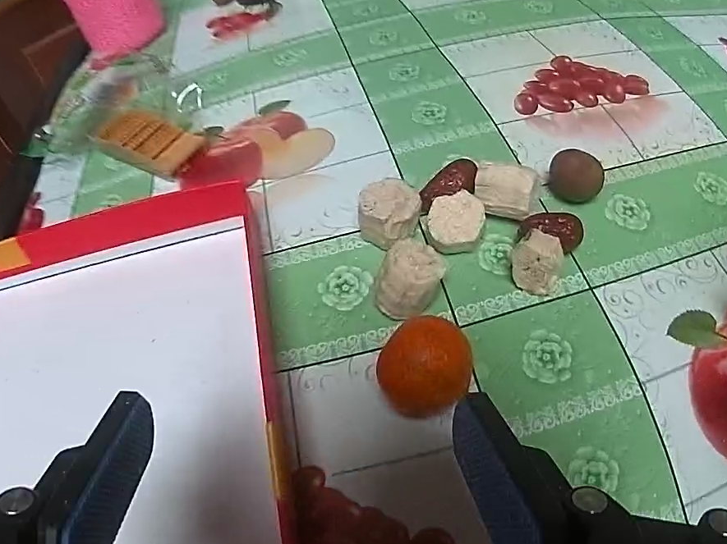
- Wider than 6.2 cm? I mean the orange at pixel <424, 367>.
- nope
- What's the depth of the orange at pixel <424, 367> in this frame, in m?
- It's about 0.151 m away.
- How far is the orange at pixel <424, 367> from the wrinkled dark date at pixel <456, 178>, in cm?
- The distance is about 9.7 cm.
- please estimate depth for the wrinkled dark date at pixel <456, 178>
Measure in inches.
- 8.3 in.
